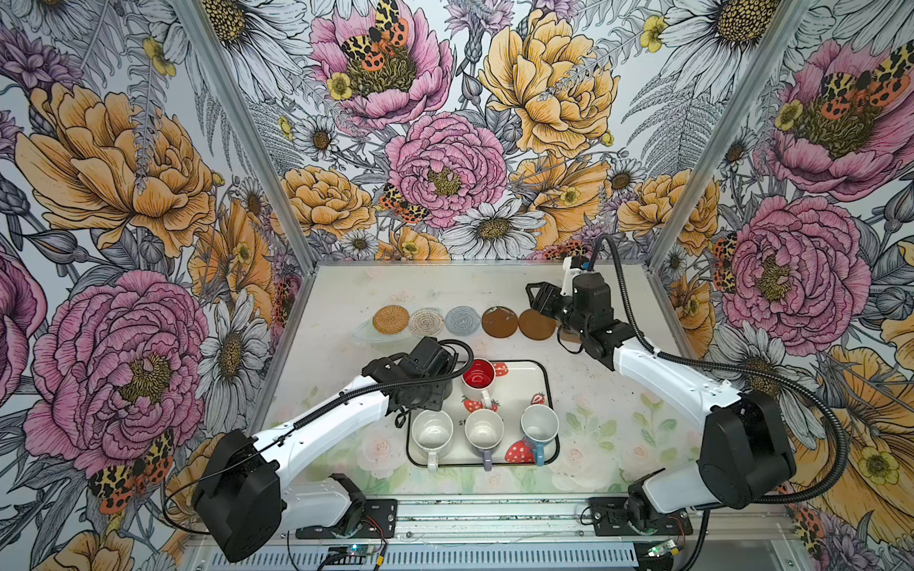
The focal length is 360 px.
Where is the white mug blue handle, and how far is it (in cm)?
(534, 419), 80.1 cm
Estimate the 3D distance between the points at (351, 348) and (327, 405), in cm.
55.9
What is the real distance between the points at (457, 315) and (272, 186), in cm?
64.3
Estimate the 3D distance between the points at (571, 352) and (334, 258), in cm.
90.5
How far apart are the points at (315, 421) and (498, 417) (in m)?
0.44
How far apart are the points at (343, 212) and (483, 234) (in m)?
0.45
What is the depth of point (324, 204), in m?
1.11
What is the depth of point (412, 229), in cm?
118.4
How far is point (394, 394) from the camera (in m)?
0.56
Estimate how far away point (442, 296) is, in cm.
116.0
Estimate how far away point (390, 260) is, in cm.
128.7
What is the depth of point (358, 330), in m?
1.08
